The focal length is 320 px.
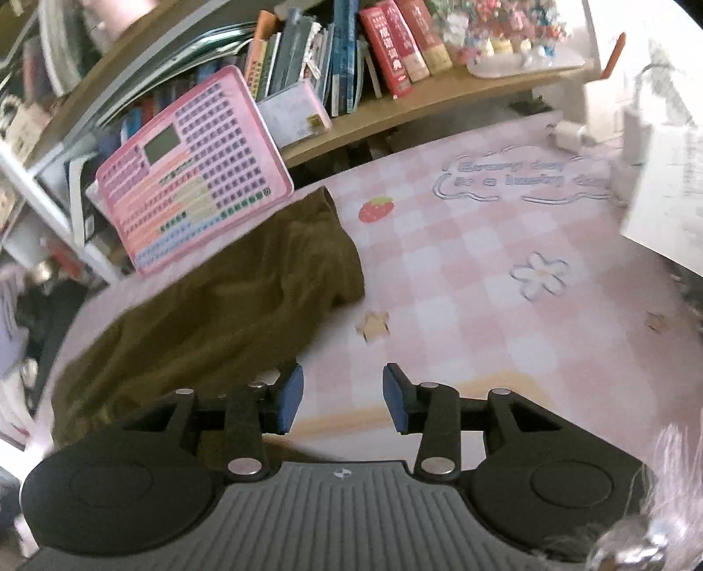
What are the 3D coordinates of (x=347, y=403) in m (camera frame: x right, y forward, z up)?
(0.005, 0.204, -0.071)

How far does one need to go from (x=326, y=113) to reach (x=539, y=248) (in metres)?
0.329

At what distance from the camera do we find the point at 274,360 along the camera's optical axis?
23.7 cm

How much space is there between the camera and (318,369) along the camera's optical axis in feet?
0.758

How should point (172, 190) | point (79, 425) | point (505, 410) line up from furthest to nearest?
1. point (172, 190)
2. point (79, 425)
3. point (505, 410)

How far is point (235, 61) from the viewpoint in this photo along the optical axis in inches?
14.59

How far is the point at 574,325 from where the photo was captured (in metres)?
0.164

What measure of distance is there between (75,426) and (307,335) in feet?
1.135

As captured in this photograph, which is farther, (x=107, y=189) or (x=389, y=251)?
(x=107, y=189)

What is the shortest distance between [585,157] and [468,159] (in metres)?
0.130

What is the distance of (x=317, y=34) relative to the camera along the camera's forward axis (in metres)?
0.339

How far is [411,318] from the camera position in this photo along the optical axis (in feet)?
0.736

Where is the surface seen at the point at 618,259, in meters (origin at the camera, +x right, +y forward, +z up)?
(0.198, 0.170, 0.023)

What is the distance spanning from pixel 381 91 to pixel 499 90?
17.7 centimetres

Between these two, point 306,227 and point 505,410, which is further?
point 306,227

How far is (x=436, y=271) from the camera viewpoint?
239 mm

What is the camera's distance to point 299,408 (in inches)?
8.52
